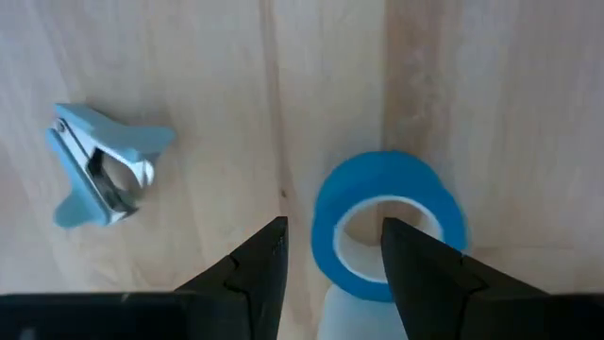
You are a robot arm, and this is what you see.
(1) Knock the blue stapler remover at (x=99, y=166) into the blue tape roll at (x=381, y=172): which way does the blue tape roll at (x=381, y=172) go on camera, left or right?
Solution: right
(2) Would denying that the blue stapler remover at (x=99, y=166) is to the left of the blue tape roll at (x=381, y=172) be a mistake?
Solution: yes
